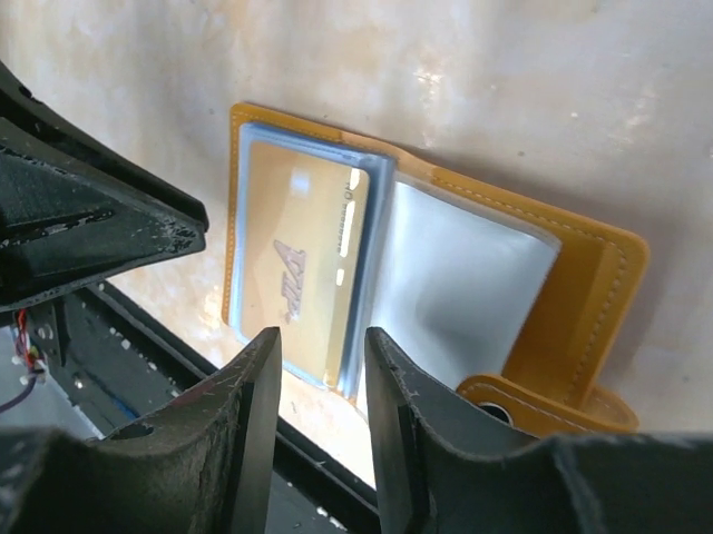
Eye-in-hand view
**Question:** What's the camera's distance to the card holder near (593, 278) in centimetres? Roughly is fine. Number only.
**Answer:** 12

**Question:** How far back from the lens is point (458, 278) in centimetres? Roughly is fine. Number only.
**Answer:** 14

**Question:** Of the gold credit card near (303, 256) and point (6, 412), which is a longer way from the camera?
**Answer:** point (6, 412)

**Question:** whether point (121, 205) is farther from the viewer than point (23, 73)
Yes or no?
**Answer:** no

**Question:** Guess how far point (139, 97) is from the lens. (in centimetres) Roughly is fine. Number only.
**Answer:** 24

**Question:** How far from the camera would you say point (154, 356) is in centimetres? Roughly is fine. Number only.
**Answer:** 31

